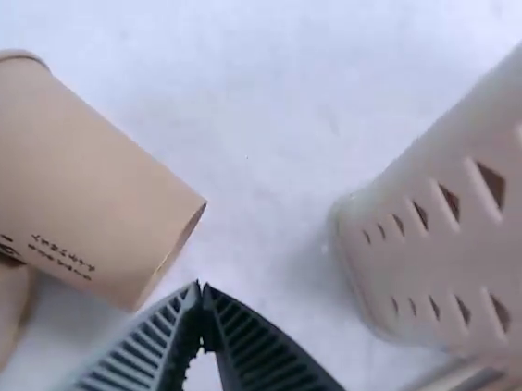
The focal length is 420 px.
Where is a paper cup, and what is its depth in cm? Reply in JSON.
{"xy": [37, 177], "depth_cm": 13.3}
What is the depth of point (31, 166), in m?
0.13
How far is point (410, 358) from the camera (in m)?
0.18
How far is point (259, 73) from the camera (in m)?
0.20
